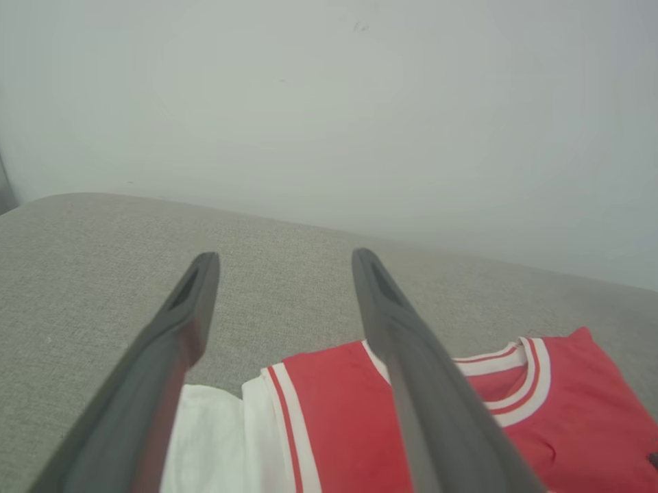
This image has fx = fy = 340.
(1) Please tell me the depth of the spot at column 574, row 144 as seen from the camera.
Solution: 559 millimeters
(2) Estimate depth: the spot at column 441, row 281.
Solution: 387 millimeters
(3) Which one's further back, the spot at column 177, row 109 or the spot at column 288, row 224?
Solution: the spot at column 177, row 109
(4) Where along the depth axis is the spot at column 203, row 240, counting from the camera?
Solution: 372 millimeters
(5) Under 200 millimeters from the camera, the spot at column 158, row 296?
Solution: no
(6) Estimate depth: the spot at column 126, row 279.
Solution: 295 millimeters
